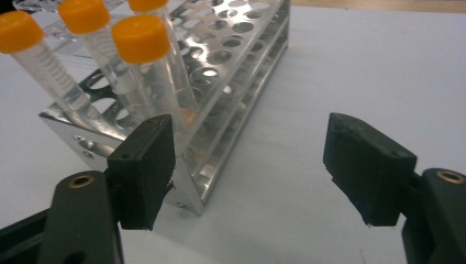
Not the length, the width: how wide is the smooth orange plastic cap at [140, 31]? 2.0 centimeters
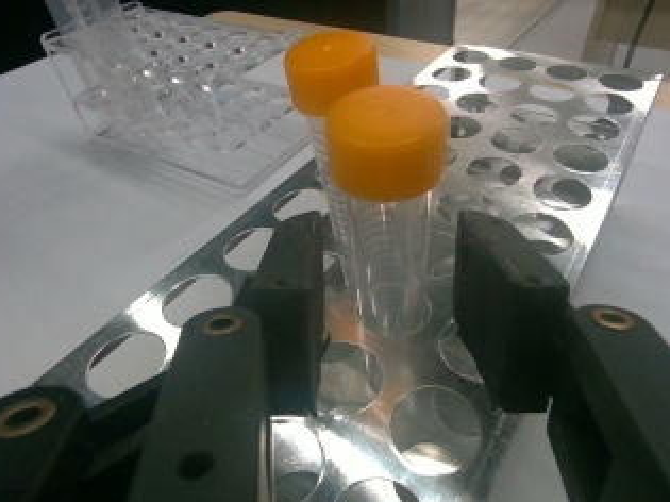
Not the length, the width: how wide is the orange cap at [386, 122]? 1.9 centimeters
